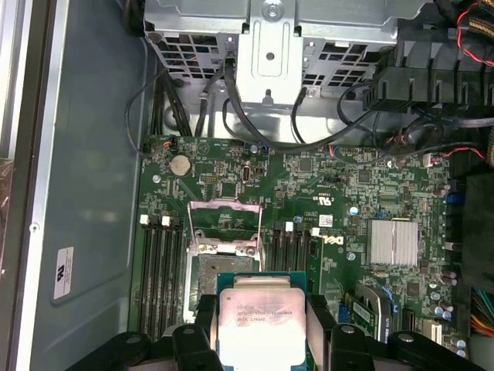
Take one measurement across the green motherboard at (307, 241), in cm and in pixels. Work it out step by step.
Real size ≈ 29.9 cm
Endpoints: (135, 236), (443, 245)
Size in the image = sqrt((443 - 135)^2 + (245 - 236)^2) = 308 px
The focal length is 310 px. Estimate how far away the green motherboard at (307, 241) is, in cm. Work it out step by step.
Depth = focal length * real size / size in the image = 310 * 29.9 / 308 = 30.1 cm
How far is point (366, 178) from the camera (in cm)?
30.0
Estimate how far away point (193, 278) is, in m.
0.29
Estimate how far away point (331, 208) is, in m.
0.30
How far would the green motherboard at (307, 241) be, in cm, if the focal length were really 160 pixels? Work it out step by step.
Depth = focal length * real size / size in the image = 160 * 29.9 / 308 = 15.5 cm
